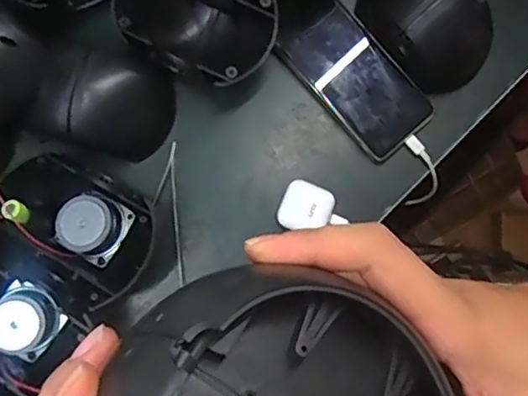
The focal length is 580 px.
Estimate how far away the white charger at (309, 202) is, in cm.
52.0
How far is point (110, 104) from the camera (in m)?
0.47
